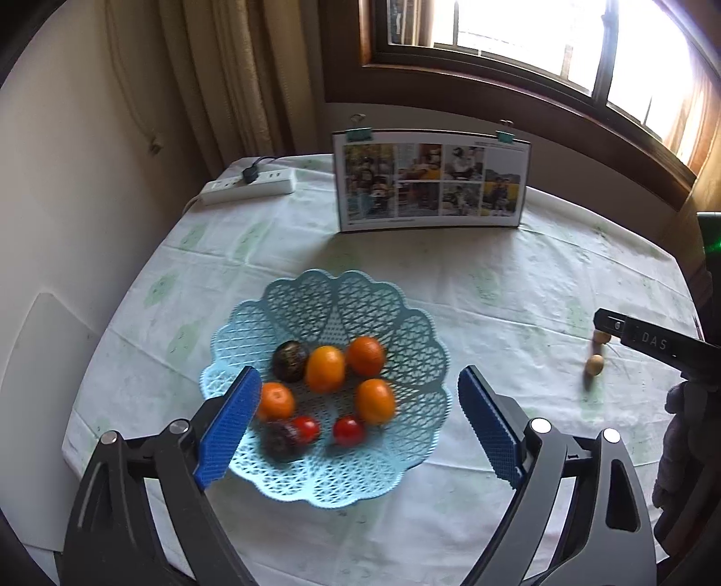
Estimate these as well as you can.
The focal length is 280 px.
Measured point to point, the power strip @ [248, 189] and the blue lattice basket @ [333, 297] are 30.4 cm apart.
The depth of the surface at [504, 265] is 35.1 cm.
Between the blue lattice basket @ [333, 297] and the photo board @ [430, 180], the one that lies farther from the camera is the photo board.
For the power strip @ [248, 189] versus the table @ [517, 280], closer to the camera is the table.
